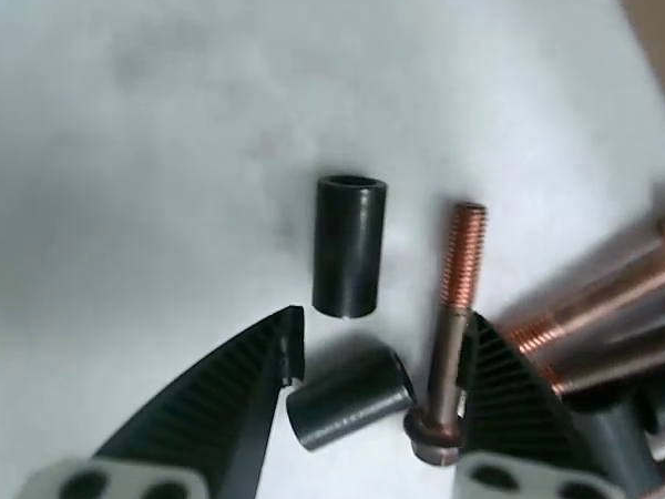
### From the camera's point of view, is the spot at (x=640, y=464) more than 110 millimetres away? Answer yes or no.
Yes

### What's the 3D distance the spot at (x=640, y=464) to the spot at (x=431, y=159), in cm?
10.7 centimetres

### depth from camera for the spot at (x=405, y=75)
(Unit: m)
0.128 metres

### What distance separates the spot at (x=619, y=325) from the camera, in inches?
5.7 inches

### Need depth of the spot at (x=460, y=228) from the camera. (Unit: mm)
133 millimetres

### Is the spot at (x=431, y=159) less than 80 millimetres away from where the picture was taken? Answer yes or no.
No

